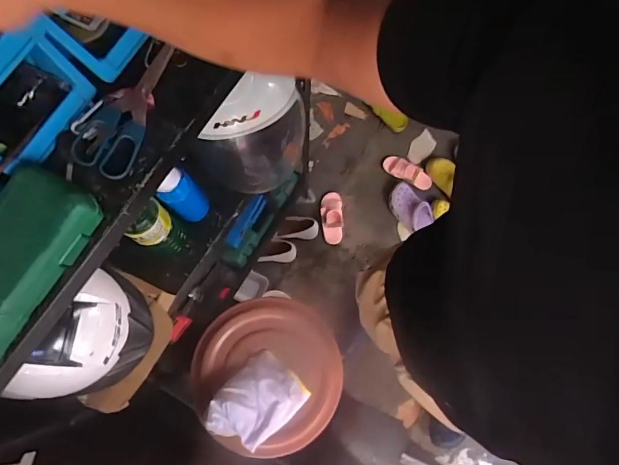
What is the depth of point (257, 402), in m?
0.942
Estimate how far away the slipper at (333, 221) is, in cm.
153.8
